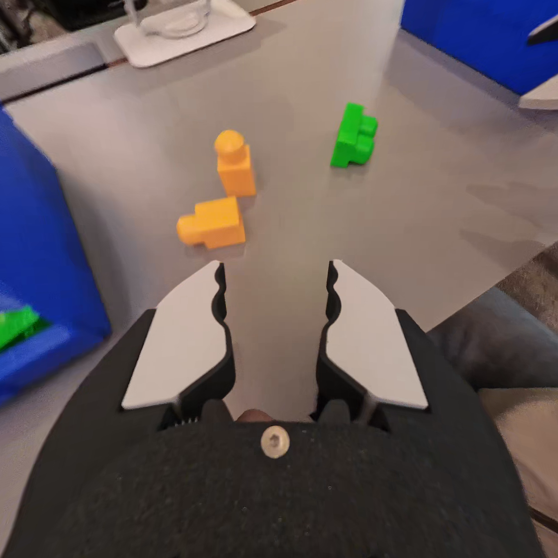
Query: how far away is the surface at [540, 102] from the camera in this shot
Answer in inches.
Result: 6.0 in
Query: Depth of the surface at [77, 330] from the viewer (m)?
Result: 0.152 m
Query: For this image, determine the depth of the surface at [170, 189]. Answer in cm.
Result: 26.9 cm
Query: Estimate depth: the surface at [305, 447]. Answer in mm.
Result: 48 mm
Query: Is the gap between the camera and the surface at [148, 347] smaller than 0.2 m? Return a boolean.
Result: True
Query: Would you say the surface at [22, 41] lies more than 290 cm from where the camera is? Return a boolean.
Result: False
